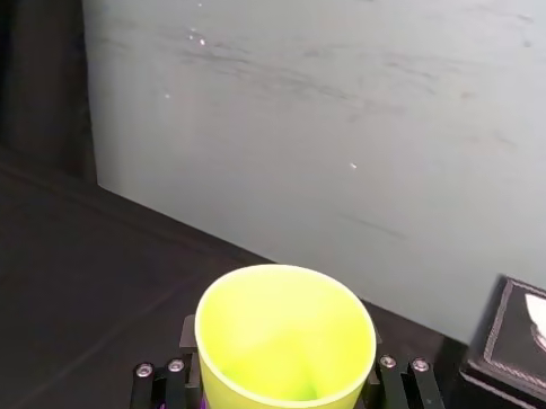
Compute the depth of point column 298, row 86 in camera coordinates. Give it in mm. Just the number.
=> 720
Compute the depth of the yellow-green cup at pixel column 282, row 346 in camera coordinates. Give it in mm. Just the number.
=> 184
Compute the depth of point column 429, row 299 in camera coordinates. Give it in mm. Just the number.
=> 713
Compute the depth of point column 87, row 275 in camera coordinates. Give it in mm. Just the number.
=> 450
Compute the depth of point column 359, row 234 in camera coordinates. Give it in mm. Just the number.
=> 745
Compute the depth of point column 351, row 229 in camera coordinates. Give it in mm. Just the number.
=> 750
Along the viewing direction, how far away is point column 178, row 26 (mm)? Just the number.
=> 807
